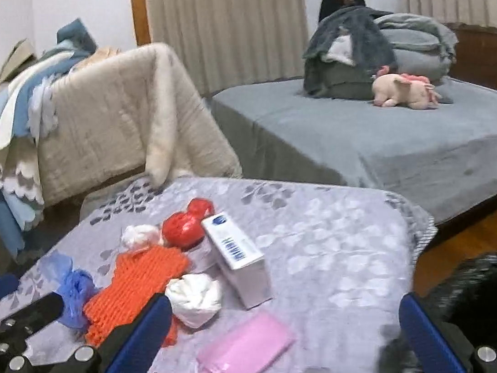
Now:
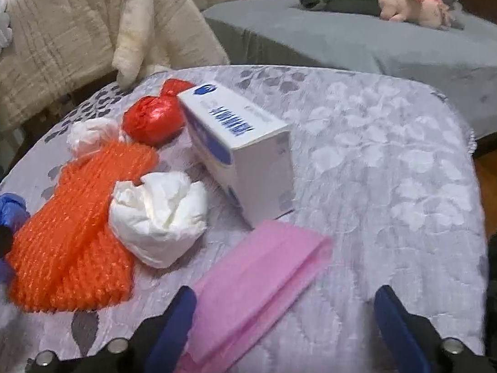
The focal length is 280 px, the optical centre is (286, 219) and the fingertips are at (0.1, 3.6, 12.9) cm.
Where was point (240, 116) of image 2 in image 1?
[239, 246]
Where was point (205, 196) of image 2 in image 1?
[220, 289]
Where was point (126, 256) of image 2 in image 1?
[173, 320]
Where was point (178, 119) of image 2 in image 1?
[200, 231]
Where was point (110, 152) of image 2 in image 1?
[158, 254]
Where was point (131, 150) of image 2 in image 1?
[172, 254]
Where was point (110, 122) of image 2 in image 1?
[153, 228]
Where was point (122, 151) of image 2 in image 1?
[166, 254]
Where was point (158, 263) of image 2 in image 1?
[193, 325]
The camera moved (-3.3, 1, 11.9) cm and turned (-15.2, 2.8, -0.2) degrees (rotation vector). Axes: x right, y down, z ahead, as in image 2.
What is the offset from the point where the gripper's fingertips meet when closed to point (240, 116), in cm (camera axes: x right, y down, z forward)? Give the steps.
In image 1: (239, 246)
Lens distortion: too large to triangulate
Estimated depth ~ 13.8 cm
Right of the camera ~ -2.4 cm
Down from the camera ~ -5.4 cm
Offset = (right, down, depth) - fingertips = (-2.4, -5.4, 13.8) - (0.1, 3.6, 12.9) = (-2.5, -9.0, 0.9) cm
Between the fingers? no
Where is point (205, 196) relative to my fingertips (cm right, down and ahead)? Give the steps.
In image 1: (220, 289)
Lens distortion: too large to triangulate
Estimated depth ~ 15.0 cm
Right of the camera = (x - centre x) * depth / focal length = (205 - 286) * 15.0 / 280 = -4.3 cm
Down from the camera = (y - centre y) * depth / focal length = (196 - 219) * 15.0 / 280 = -1.2 cm
Offset = (right, down, depth) - fingertips = (-4.3, -1.2, 15.0) - (0.1, 3.6, 12.9) = (-4.4, -4.8, 2.1) cm
Between the fingers? no
